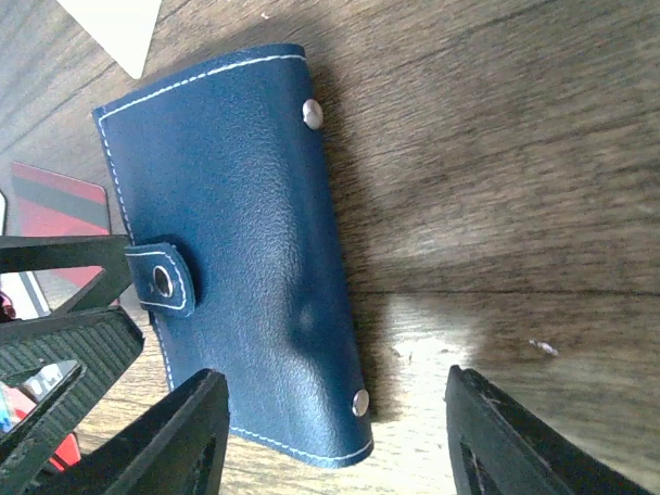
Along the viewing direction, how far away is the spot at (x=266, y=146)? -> ~0.093 m
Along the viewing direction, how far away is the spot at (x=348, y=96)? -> ~0.100 m
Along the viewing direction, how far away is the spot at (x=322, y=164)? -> ~0.098 m
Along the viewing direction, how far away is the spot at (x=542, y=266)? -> ~0.086 m
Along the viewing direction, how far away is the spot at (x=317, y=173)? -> ~0.096 m
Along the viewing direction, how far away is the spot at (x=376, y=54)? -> ~0.094 m
